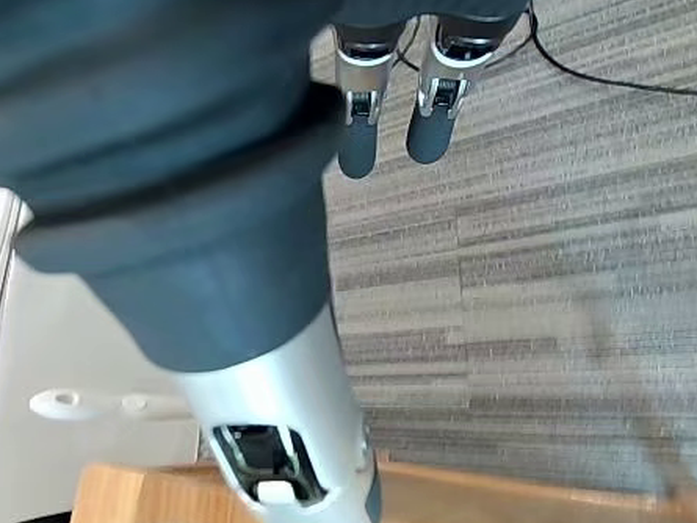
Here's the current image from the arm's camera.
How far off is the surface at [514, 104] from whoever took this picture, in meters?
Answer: 0.722 m
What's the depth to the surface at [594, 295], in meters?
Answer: 0.602 m
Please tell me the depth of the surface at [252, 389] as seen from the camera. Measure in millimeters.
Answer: 62 mm
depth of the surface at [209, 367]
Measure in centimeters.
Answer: 6.0 cm
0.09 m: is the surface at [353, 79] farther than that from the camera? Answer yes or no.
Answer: yes
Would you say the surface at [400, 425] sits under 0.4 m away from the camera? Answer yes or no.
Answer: no
